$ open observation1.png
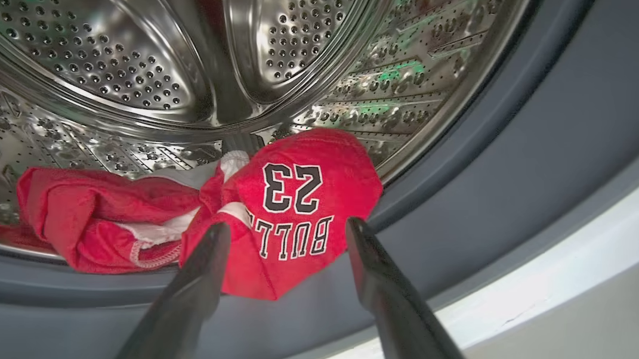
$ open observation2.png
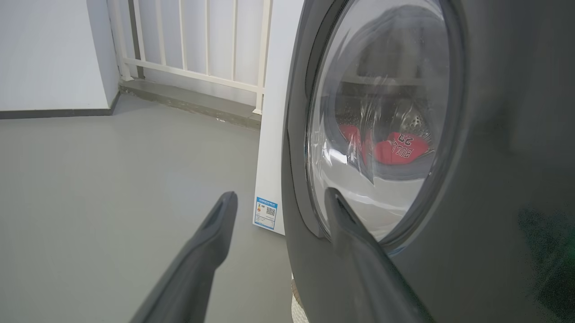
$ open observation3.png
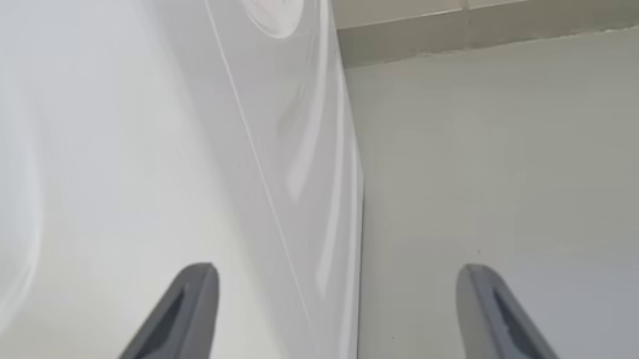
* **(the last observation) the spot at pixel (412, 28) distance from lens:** 37 inches
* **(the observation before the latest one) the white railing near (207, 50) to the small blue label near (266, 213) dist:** 39 inches
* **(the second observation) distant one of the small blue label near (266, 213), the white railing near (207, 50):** the white railing
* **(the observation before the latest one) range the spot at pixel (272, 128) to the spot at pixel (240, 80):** 33 inches
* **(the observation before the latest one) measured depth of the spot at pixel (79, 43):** 42 inches
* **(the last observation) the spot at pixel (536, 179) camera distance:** 27 inches
